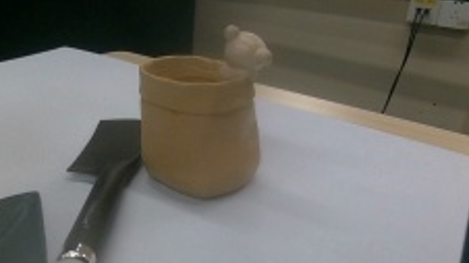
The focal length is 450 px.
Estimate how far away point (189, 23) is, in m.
1.423
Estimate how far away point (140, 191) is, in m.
0.309
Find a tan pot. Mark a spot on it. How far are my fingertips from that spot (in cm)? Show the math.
Where the fingertips would meet: pixel (246, 205), depth ≈ 11.2 cm
Tan pot: pixel (200, 145), depth ≈ 28.4 cm
Forward = object depth - fingertip depth = 28.4 - 11.2 = 17.2 cm
Right of the fingertips ≈ -1.5 cm
Down from the fingertips ≈ -2.8 cm
Distance = sqrt(forward^2 + right^2 + down^2) = sqrt(17.2^2 + (-1.5)^2 + (-2.8)^2) = 17.5 cm
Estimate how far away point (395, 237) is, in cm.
26.8
